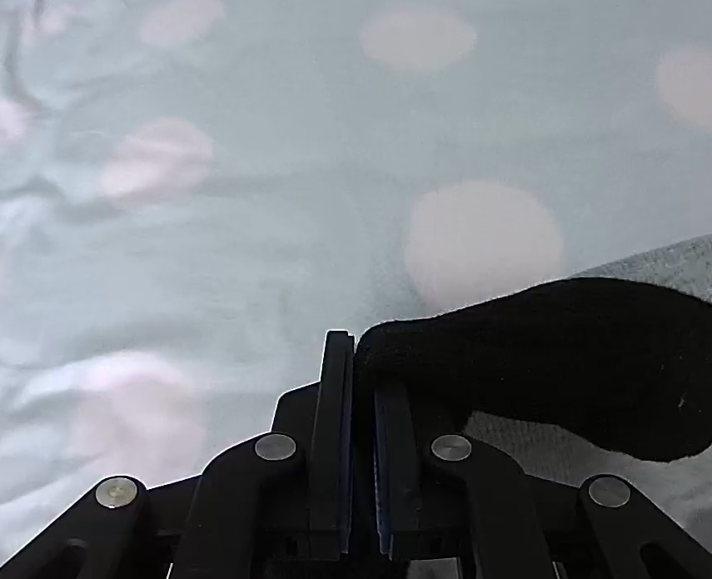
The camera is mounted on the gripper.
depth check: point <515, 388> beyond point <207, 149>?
No.
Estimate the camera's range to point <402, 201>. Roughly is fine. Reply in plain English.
Close to 9 inches.
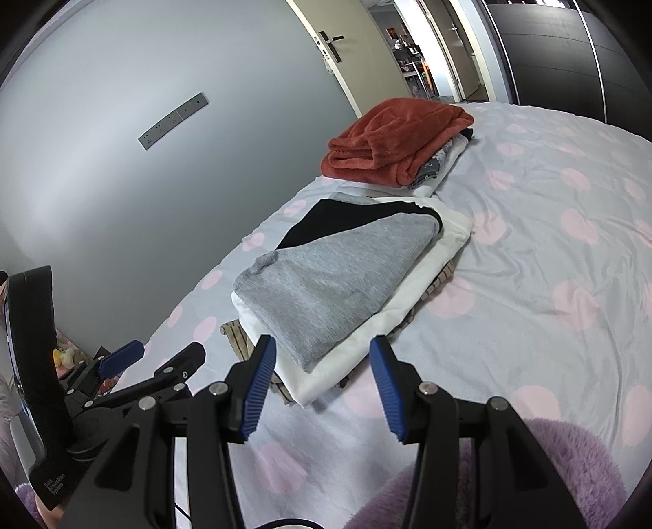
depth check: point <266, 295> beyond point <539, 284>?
Yes.
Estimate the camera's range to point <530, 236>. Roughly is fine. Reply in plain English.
Close to 10 inches.
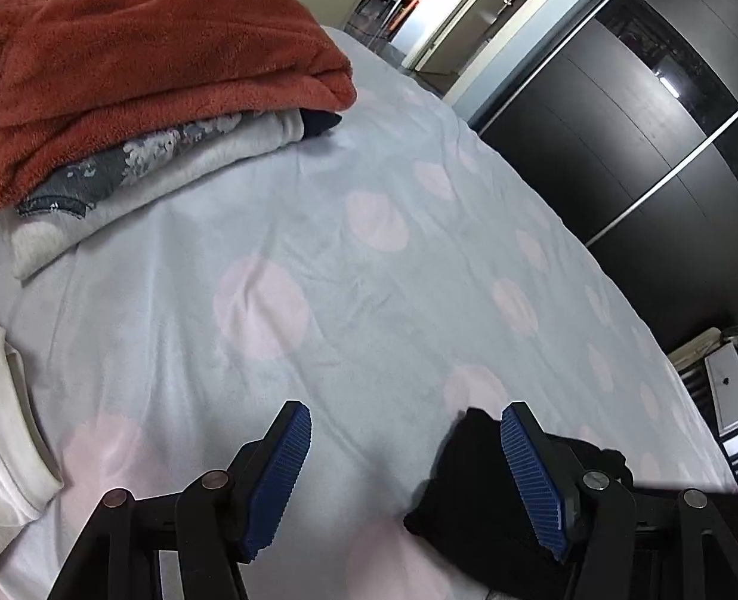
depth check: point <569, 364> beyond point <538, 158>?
No.
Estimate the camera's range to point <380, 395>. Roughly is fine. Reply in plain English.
Close to 9 inches.
